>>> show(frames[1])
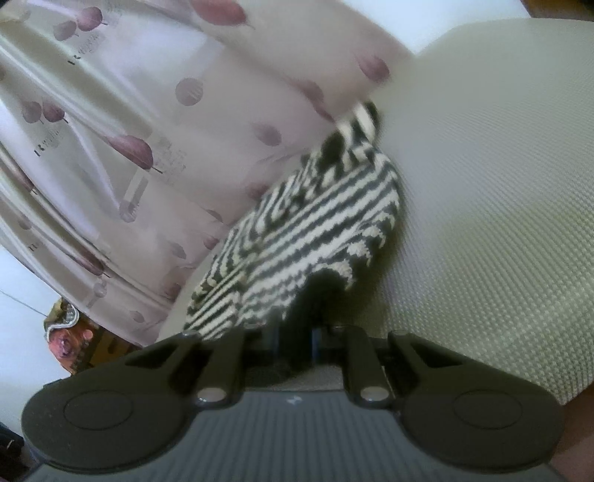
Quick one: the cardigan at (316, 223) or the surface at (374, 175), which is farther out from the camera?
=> the cardigan at (316, 223)
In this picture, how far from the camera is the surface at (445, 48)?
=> 35.7 cm
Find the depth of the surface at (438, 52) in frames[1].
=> 37.4 cm
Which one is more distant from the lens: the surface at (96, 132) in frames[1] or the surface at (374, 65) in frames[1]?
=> the surface at (96, 132) in frames[1]
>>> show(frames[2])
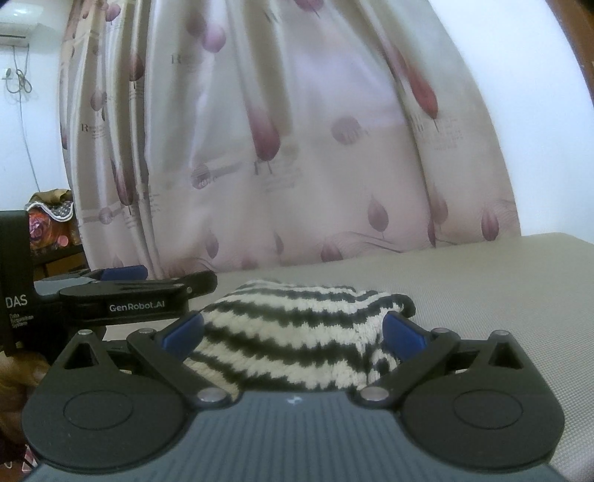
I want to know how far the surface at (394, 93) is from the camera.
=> 59.6 cm
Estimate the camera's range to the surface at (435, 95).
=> 54.6 cm
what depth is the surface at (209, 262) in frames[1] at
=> 81.6 cm
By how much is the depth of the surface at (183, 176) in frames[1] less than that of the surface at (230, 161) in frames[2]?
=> 11.8 cm
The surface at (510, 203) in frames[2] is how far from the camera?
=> 55.7 cm
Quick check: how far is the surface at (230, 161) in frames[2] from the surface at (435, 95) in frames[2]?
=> 61.7 cm
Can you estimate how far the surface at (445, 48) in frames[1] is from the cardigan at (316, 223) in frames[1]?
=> 43.1 cm
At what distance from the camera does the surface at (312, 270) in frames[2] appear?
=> 71.5 cm
